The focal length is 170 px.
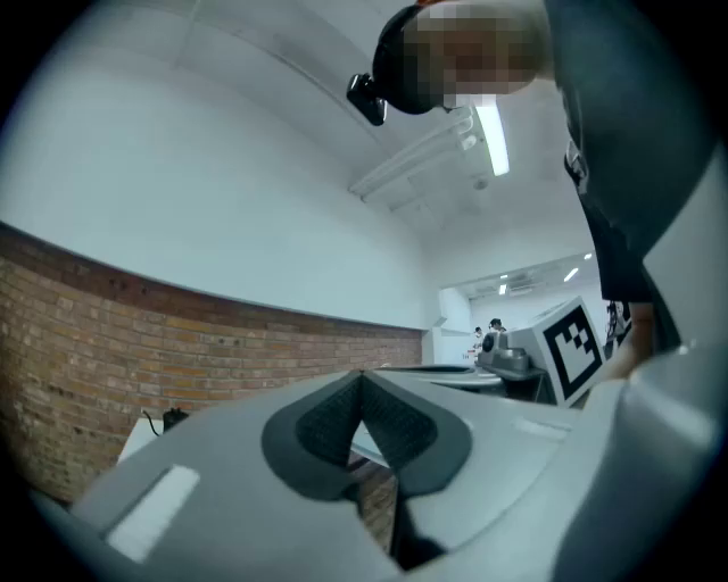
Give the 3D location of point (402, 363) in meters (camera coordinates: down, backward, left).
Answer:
(0.852, -1.852, -0.453)

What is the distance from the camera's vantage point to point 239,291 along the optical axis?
67.7 cm

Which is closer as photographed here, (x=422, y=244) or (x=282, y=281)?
(x=282, y=281)

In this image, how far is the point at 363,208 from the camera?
1.48m

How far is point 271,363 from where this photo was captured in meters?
0.85

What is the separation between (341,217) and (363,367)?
1.24 metres

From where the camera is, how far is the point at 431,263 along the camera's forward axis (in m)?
2.36

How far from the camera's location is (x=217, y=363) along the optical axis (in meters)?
0.65

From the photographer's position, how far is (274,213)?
84.2cm

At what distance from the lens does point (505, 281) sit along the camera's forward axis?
3.03 m

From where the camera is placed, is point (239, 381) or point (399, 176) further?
point (399, 176)

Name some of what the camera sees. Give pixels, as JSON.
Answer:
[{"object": "brick wall", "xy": [170, 342]}]

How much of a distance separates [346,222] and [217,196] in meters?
0.87

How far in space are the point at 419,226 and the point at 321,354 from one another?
6.869 feet

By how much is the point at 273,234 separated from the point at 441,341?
2.49 meters

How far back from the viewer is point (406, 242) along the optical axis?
2053 millimetres

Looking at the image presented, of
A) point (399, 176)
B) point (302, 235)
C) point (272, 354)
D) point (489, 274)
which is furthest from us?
point (489, 274)

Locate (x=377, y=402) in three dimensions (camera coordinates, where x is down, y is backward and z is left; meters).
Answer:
(0.063, -0.084, -0.008)
